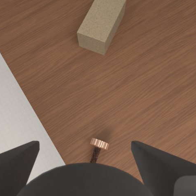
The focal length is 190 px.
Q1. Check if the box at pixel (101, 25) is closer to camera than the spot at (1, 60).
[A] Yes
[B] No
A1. [A] Yes

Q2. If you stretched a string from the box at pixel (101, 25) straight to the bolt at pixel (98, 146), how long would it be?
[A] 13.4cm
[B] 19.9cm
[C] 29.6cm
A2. [B] 19.9cm

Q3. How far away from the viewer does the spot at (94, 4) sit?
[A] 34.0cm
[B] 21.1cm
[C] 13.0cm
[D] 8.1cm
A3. [A] 34.0cm

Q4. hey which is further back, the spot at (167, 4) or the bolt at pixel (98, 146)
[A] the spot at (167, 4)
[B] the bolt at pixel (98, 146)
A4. [A] the spot at (167, 4)

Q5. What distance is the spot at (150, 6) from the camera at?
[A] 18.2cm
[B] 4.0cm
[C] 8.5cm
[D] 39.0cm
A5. [D] 39.0cm

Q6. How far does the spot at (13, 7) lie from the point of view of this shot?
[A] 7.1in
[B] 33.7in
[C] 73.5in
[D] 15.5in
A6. [D] 15.5in

